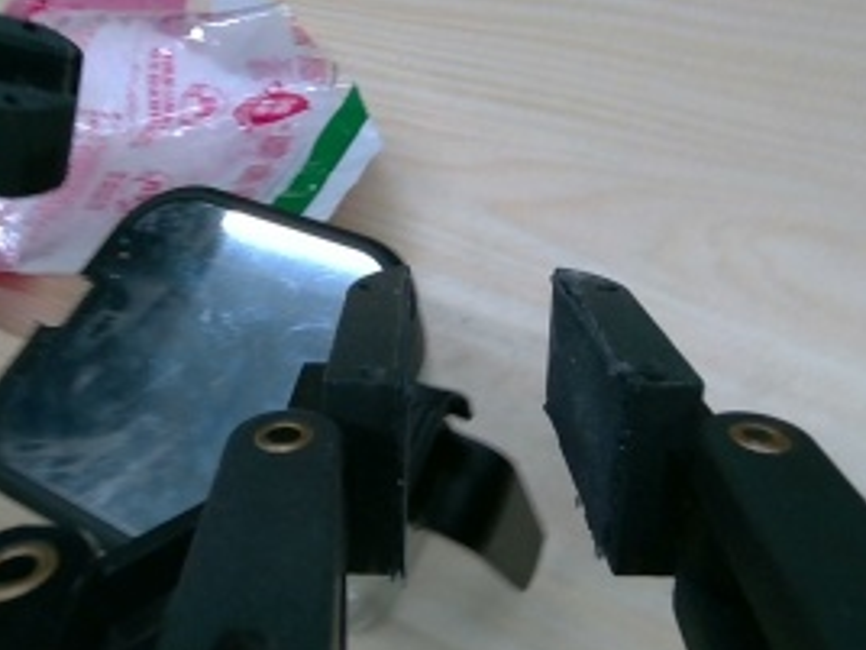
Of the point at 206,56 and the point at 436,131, the point at 206,56 is higher.
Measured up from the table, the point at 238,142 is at 1.2 inches.
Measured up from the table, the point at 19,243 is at 0.8 inches.
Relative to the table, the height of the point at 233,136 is 1.2 inches.
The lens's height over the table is 8.0 inches.
